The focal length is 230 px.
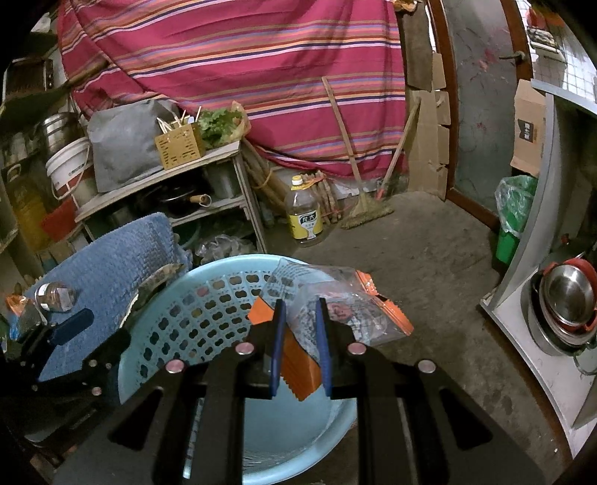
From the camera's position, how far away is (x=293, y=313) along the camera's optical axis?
12.9 centimetres

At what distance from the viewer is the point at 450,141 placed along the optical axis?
1.050m

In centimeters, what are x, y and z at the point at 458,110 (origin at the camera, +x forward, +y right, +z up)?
(89.5, 90.0, 76.3)

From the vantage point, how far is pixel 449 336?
0.616 metres

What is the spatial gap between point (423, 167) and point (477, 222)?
0.509 m

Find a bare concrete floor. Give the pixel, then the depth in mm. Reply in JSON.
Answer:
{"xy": [422, 239], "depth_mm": 1032}

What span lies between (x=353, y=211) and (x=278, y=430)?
44.11 inches

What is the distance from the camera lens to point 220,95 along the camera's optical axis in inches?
34.89

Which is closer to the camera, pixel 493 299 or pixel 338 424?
pixel 338 424

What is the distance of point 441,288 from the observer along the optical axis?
0.783 metres

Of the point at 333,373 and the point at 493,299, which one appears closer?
the point at 333,373

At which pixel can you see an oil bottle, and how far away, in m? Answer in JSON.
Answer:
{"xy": [304, 215], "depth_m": 1.038}

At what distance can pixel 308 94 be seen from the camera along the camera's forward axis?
1020mm

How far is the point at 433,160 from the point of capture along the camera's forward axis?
1.236 m

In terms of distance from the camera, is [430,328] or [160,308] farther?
[430,328]

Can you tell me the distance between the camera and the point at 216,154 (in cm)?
69.3

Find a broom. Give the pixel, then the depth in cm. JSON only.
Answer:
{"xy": [368, 209], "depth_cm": 122.4}

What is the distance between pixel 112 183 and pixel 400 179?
5.350ft

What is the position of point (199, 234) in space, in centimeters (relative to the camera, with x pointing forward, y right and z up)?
(101.1, -47.3, 5.1)

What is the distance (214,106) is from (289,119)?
0.390m
